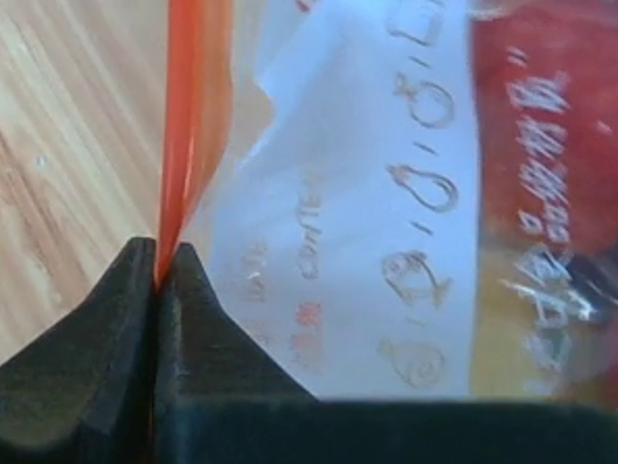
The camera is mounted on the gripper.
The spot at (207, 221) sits 5.8 inches from the camera.
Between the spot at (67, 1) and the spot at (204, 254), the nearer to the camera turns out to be the spot at (204, 254).
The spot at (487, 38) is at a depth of 6.8 inches.
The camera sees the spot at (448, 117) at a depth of 6.3 inches.
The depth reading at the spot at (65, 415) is 2.9 inches.
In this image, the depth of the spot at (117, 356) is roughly 3.6 inches.
